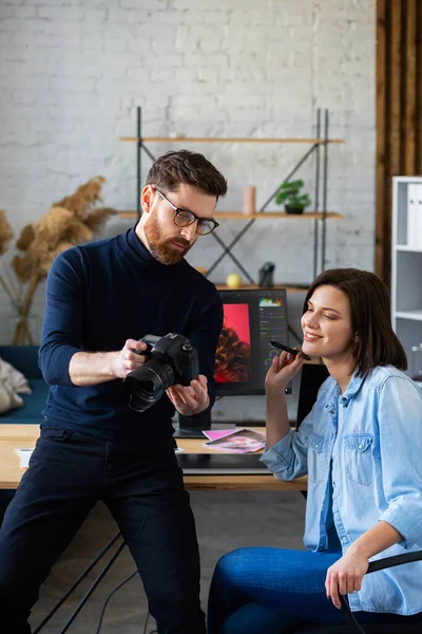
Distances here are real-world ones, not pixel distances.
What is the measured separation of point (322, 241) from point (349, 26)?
52.6 inches

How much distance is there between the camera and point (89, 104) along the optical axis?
5.64 m

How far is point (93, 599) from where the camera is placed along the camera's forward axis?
330cm

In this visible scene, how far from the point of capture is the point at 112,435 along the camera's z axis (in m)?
2.20

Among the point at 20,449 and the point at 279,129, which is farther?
the point at 279,129

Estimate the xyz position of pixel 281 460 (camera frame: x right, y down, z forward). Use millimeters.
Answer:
(182, 372, 2371)

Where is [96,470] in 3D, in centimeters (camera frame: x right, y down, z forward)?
(-27, 36, 216)

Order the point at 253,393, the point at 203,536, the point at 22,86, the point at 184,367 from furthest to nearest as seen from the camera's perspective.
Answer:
the point at 22,86 → the point at 203,536 → the point at 253,393 → the point at 184,367

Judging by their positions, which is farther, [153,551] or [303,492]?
[303,492]

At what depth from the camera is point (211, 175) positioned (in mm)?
2287

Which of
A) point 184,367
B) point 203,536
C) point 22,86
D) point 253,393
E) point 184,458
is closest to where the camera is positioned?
point 184,367

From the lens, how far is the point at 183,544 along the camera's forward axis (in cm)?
209

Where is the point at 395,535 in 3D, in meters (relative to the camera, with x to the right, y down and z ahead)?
(0.37, 0.44, 1.83)

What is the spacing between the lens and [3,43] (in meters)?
5.57

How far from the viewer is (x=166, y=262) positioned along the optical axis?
7.72 ft

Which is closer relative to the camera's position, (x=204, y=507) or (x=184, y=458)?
(x=184, y=458)

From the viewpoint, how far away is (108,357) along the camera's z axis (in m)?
2.06

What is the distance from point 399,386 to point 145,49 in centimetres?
411

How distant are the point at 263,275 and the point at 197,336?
3136 mm

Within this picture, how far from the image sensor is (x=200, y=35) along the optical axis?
5617 mm

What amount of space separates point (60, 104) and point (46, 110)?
9 cm

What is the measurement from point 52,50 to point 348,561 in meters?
4.53

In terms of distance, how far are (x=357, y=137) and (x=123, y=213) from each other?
157 centimetres
